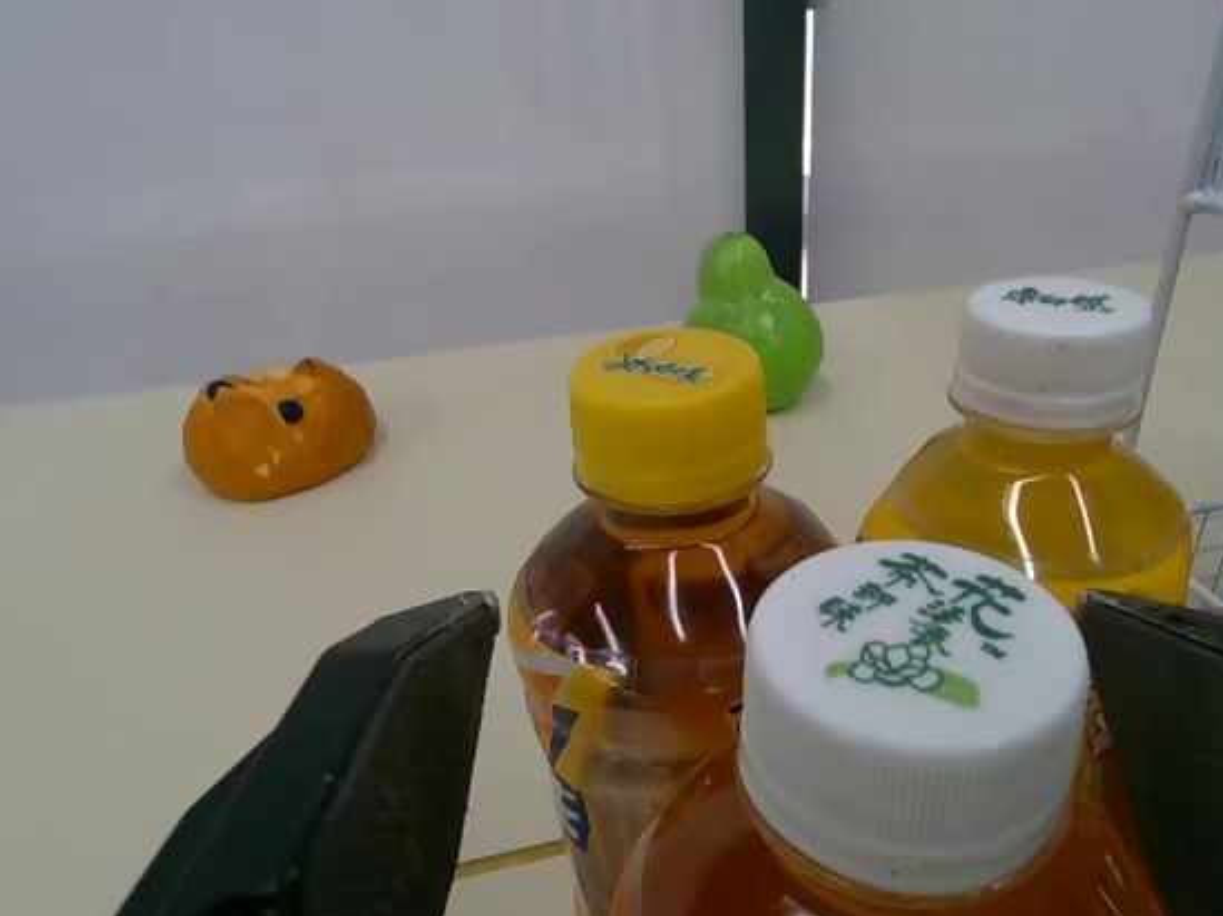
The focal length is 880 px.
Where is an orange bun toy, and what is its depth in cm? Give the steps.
Location: (275, 433)
Edge pixels: (267, 371), (291, 494)
Apparent span = sqrt((291 - 267)^2 + (494 - 371)^2) = 125 px
Actual span ≈ 6.0 cm
Distance from the camera = focal length * actual span / apparent span = 880 * 6.0 / 125 = 42.2 cm
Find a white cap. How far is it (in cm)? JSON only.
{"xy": [918, 680], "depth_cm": 7.0}
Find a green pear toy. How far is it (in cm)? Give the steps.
Location: (745, 301)
Edge pixels: (700, 258), (811, 377)
Apparent span = sqrt((811 - 700)^2 + (377 - 258)^2) = 163 px
Actual span ≈ 8.2 cm
Distance from the camera = focal length * actual span / apparent span = 880 * 8.2 / 163 = 44.3 cm
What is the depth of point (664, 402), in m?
0.119
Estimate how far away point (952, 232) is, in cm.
71.8
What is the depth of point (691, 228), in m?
0.671
